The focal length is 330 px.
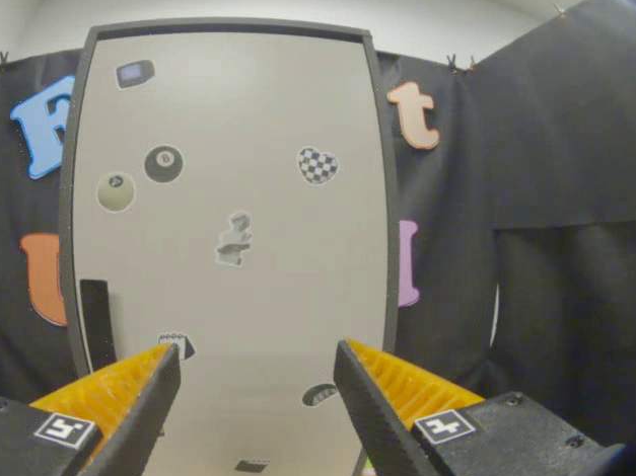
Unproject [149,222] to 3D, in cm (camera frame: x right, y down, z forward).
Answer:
(-17.3, -1.7, 30.6)

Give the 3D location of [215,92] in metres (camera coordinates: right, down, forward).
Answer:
(-0.107, -0.186, 0.316)

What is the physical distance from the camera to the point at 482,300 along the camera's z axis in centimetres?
95.6

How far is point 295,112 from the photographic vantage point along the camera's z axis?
1.101ft

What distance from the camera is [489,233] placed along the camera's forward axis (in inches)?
37.45

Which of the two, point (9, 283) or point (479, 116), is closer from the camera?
point (9, 283)

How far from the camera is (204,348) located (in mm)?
323

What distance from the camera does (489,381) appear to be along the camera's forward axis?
35.19 inches

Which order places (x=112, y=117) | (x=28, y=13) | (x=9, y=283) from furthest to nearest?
(x=28, y=13)
(x=9, y=283)
(x=112, y=117)

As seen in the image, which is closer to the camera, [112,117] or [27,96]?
[112,117]

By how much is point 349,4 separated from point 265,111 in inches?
58.71

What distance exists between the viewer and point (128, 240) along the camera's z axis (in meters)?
0.302

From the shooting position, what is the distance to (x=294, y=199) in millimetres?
338

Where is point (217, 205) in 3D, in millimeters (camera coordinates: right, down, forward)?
(-102, -39, 322)

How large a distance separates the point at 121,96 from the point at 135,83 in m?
0.025

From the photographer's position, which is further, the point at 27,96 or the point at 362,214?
the point at 27,96

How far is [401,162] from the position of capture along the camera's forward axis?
931mm

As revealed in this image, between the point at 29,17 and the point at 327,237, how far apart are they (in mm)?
2293

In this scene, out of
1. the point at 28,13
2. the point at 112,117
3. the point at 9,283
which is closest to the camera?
the point at 112,117

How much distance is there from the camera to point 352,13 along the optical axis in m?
1.219

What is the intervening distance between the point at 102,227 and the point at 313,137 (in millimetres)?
257

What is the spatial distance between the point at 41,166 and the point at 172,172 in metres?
0.755

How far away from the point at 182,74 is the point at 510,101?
937mm
